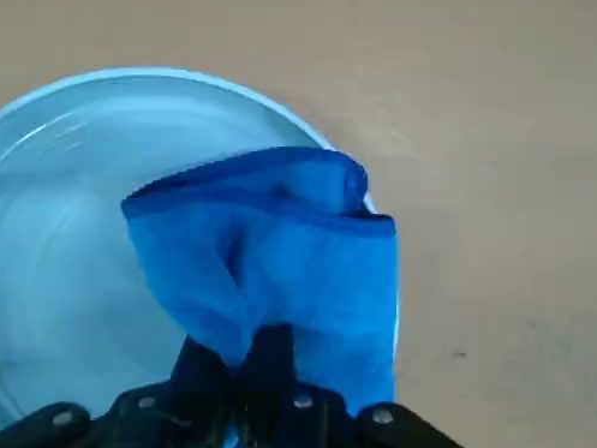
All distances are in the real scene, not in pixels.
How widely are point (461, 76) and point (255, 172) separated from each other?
0.372 ft

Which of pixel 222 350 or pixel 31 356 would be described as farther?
pixel 31 356

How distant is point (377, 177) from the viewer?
210mm

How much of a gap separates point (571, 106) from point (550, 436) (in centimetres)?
16.1

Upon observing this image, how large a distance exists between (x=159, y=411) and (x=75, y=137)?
0.416 ft

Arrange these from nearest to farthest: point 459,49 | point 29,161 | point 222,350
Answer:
point 222,350, point 29,161, point 459,49

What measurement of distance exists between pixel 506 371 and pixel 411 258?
7.5 centimetres

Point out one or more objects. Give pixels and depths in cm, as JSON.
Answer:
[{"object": "deep blue cloth", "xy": [278, 261], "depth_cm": 14.2}, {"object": "light sky-blue plastic plate", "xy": [16, 273], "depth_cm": 19.0}]

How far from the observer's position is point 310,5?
0.195 metres

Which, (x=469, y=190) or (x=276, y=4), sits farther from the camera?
(x=469, y=190)

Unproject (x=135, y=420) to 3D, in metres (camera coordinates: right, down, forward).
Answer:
(-0.033, 0.040, 0.094)

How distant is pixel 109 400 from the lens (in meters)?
0.203

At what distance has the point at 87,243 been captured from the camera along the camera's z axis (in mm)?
193

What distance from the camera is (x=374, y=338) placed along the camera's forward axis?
149mm

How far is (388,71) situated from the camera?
20.4 cm

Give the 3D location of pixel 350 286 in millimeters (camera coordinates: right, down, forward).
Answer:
(16, 19, 146)

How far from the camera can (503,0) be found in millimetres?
205

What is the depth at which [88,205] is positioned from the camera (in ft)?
0.624
